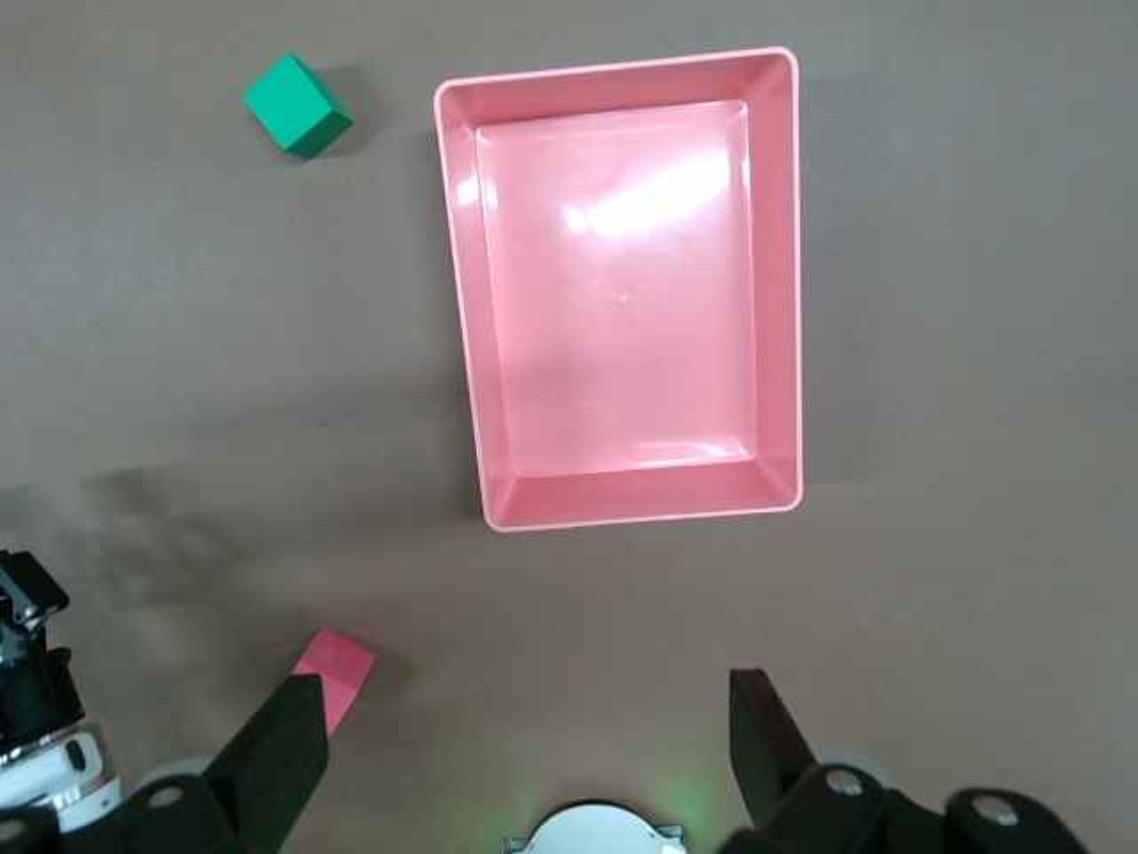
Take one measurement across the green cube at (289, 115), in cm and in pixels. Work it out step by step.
Actual size ~ 5.4 cm
Edges: (270, 133), (324, 85)
Apparent size = sqrt((324 - 270)**2 + (133 - 85)**2) = 72 px
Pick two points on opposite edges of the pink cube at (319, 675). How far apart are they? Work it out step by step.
Actual size ~ 5.9 cm
Edges: (299, 662), (355, 697)
Apparent size = sqrt((355 - 299)**2 + (697 - 662)**2) = 66 px
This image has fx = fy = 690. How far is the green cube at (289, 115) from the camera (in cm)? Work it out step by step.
Depth = focal length * actual size / apparent size = 690 * 5.4 / 72 = 51.8 cm
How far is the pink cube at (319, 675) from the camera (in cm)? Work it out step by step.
Depth = focal length * actual size / apparent size = 690 * 5.9 / 66 = 61.7 cm
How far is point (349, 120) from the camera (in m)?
0.537
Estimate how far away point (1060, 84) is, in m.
0.526
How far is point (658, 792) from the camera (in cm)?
70.0
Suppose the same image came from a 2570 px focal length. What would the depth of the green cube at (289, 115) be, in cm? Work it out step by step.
Depth = focal length * actual size / apparent size = 2570 * 5.4 / 72 = 192.8 cm
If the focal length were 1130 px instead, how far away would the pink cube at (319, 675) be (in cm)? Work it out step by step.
Depth = focal length * actual size / apparent size = 1130 * 5.9 / 66 = 101.0 cm
